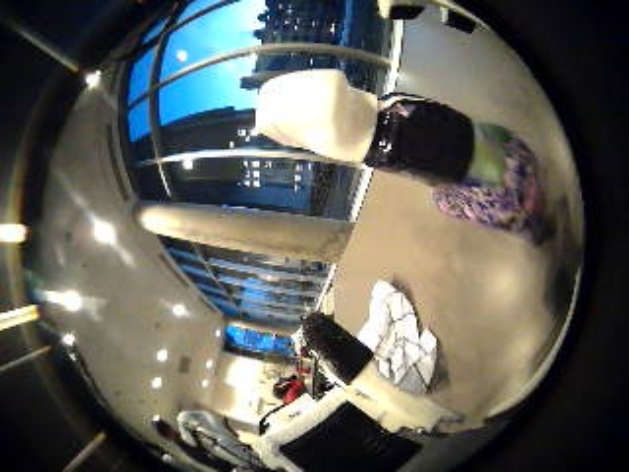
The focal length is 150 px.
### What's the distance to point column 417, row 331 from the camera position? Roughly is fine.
Approx. 8 in

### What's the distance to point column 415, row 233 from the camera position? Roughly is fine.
Approx. 11 in

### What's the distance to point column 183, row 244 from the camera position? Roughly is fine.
Approx. 130 in

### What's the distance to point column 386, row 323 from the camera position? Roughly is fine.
Approx. 9 in

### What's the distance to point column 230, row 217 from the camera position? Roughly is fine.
Approx. 68 in

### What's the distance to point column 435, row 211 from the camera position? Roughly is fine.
Approx. 9 in

